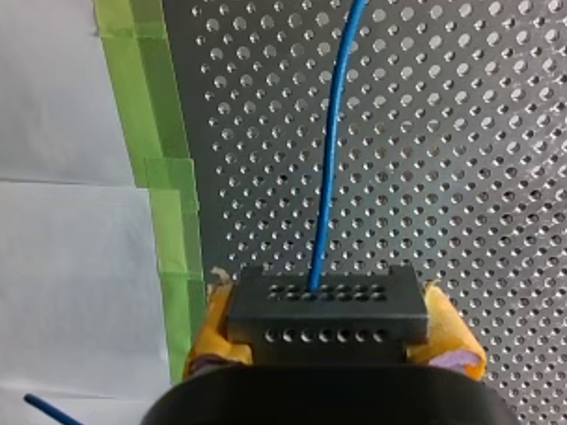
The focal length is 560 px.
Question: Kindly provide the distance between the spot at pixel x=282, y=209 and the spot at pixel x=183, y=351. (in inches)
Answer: Roughly 7.2 in in a straight line.

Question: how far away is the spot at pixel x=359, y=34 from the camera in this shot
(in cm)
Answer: Roughly 40.5 cm from the viewpoint.

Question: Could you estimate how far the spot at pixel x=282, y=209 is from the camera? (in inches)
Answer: Close to 18.5 in.

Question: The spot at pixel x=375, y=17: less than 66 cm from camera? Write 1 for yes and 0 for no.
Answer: 1

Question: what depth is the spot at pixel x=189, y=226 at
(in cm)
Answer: Around 48.7 cm.

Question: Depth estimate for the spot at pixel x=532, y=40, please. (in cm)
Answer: The camera is 39.1 cm from the spot at pixel x=532, y=40.

